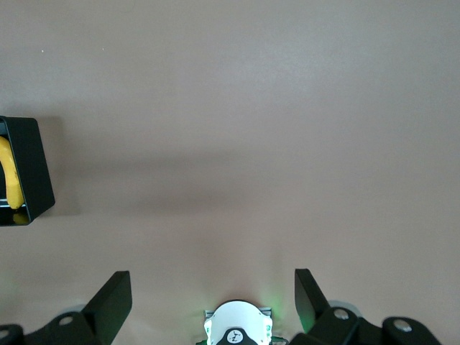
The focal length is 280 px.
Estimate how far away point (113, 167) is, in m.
0.681
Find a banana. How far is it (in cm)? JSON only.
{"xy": [15, 198], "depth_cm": 63.2}
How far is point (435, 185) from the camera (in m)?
0.655
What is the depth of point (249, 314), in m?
0.731
